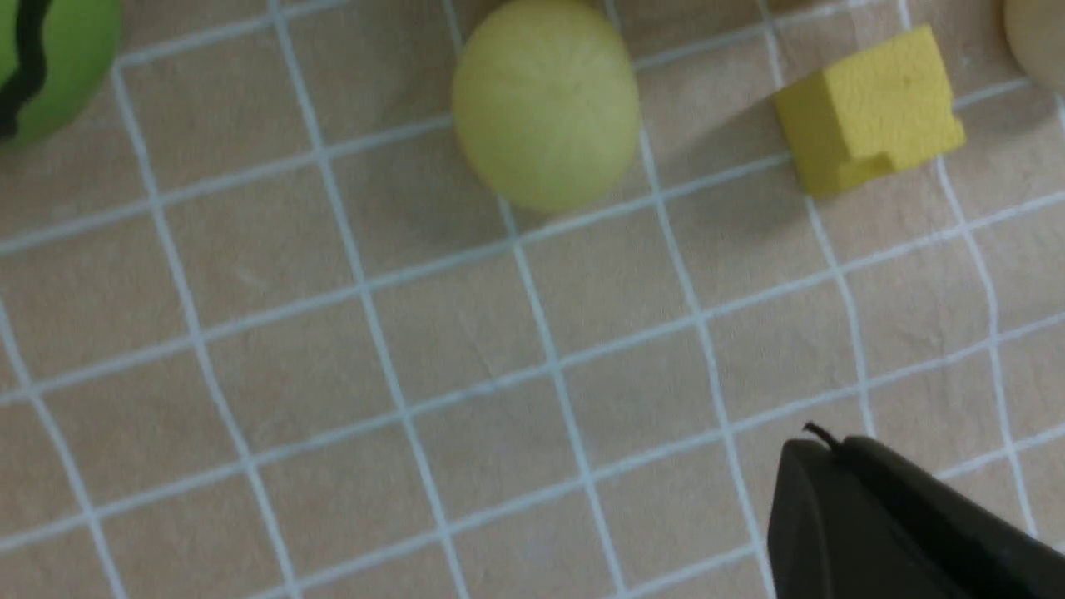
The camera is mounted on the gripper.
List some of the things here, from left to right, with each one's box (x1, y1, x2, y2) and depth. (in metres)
- green round object: [0, 0, 122, 151]; 0.168 m
- yellow-green round object: [453, 0, 640, 213]; 0.202 m
- yellow block: [775, 26, 965, 196]; 0.213 m

